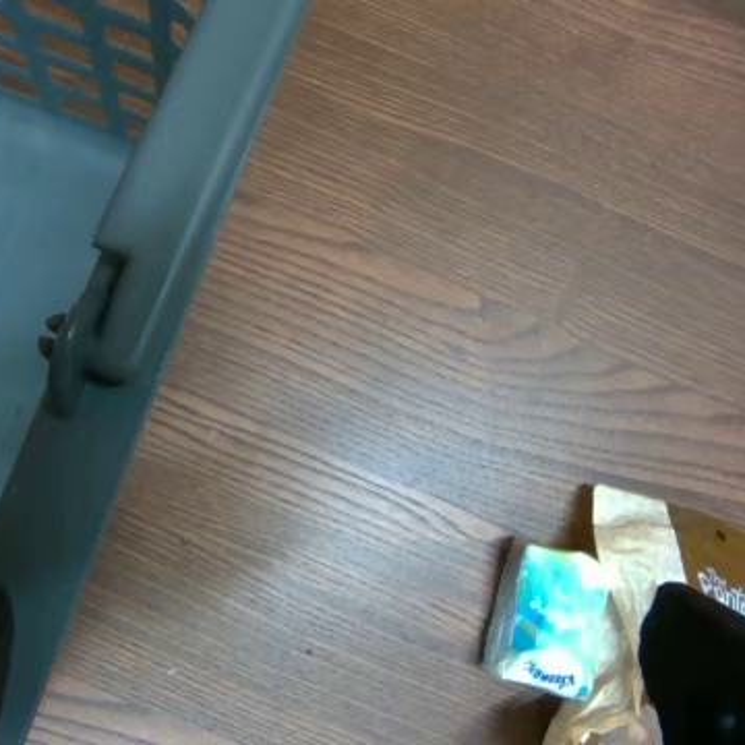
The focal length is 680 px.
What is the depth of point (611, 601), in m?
0.357
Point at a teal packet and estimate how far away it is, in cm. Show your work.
Pixel: (549, 611)
Endpoints: (534, 686), (565, 550)
Span in pixels = sqrt((565 - 534)^2 + (686 - 550)^2) = 139 px
True span: about 7.2 cm
Distance from the camera = focal length * true span / span in pixels = 680 * 7.2 / 139 = 35.2 cm
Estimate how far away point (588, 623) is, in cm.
35.2
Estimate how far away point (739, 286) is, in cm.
42.7
